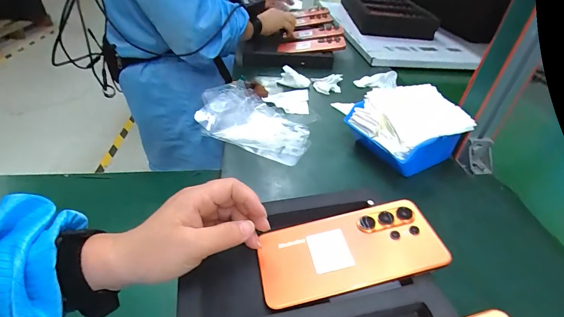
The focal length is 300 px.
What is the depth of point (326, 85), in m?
0.619
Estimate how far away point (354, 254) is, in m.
0.280
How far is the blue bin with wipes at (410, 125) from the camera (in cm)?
44.9
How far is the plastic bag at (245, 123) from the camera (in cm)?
48.8
